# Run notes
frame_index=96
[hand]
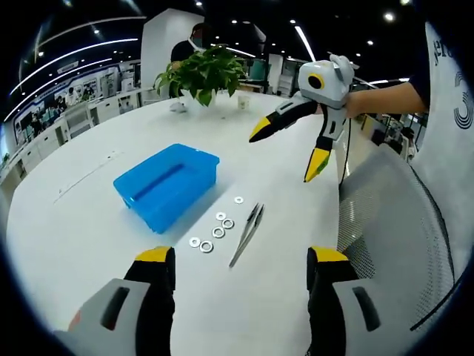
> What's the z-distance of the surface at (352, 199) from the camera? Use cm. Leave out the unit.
28.1
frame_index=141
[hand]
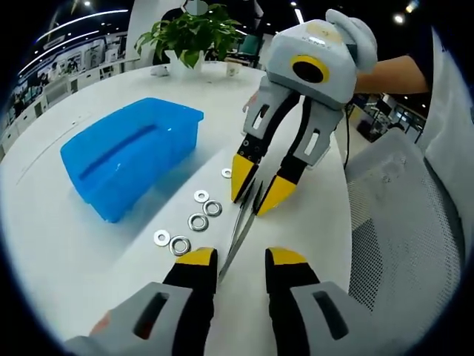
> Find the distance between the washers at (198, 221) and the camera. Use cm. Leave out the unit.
14.0
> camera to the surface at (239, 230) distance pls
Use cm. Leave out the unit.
14.3
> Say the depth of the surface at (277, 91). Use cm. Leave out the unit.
12.5
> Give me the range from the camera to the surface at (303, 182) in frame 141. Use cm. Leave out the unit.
21.5
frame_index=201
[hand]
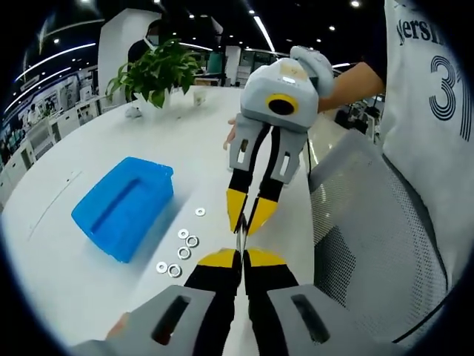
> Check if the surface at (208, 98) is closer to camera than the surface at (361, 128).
yes
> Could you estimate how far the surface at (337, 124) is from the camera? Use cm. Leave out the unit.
436.4
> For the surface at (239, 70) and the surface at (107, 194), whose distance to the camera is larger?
surface at (239, 70)
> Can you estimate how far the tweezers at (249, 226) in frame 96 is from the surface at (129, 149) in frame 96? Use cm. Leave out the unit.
42.1
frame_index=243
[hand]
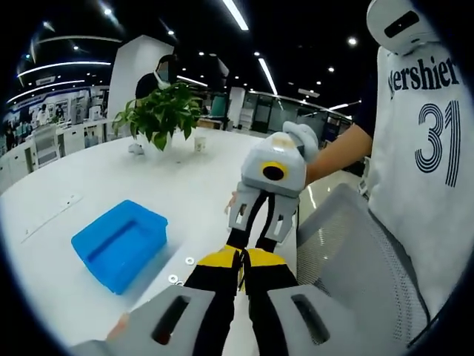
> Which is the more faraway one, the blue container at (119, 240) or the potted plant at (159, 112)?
potted plant
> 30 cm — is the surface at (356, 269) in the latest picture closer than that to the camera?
yes
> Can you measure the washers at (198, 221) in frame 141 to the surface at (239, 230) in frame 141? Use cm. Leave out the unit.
4.0
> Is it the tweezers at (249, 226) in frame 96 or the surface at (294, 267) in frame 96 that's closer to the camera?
surface at (294, 267) in frame 96
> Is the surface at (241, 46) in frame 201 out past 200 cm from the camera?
yes
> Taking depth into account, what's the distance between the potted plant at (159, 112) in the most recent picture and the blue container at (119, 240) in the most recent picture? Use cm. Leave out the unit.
44.8
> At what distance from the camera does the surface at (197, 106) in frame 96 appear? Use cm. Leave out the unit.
67.8
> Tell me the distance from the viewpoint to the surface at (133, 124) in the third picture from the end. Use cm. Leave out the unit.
19.1
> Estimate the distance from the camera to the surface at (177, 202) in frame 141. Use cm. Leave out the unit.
14.9
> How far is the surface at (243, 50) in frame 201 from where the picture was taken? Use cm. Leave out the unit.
448.0
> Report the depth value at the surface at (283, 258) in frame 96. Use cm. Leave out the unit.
19.0
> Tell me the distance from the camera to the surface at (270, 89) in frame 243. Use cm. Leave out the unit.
505.8
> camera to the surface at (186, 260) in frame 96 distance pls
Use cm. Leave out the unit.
17.7
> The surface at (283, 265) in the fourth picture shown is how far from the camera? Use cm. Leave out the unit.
8.0
